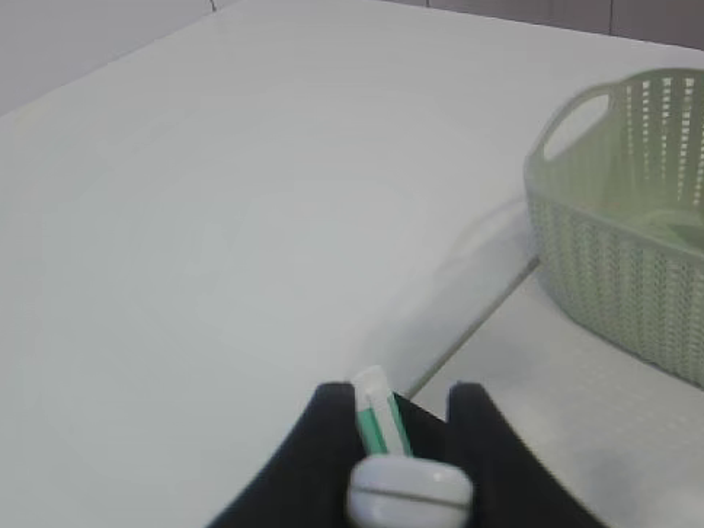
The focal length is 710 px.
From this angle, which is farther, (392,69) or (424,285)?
(392,69)

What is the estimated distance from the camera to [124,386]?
42.5 cm

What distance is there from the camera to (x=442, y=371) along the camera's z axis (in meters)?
0.385

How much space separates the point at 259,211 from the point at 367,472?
0.458m

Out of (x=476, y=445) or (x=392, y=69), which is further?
(x=392, y=69)

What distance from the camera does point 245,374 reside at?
41.3cm

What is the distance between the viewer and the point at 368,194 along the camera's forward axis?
1.728 feet

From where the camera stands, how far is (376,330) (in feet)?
1.375

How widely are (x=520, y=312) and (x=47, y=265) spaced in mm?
342

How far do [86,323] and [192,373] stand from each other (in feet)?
0.322

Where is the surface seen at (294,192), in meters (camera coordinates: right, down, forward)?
(-0.044, -0.054, 0.546)

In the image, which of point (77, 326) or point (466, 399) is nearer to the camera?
point (466, 399)

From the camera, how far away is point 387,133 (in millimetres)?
590

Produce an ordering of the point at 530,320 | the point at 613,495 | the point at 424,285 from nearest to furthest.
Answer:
the point at 613,495
the point at 530,320
the point at 424,285

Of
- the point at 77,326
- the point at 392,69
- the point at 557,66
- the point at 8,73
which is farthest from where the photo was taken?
the point at 8,73

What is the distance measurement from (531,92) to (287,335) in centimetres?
31.5

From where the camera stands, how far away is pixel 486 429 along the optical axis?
0.099m

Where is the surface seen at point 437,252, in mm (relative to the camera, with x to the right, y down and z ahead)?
(55, -8, 462)

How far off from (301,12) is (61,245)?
1.388 ft

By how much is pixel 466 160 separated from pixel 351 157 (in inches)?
3.66

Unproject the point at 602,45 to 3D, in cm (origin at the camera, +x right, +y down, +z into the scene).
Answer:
(22.7, -19.8, 63.6)

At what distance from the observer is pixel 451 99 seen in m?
0.613

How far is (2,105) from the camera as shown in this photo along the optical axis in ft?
2.457
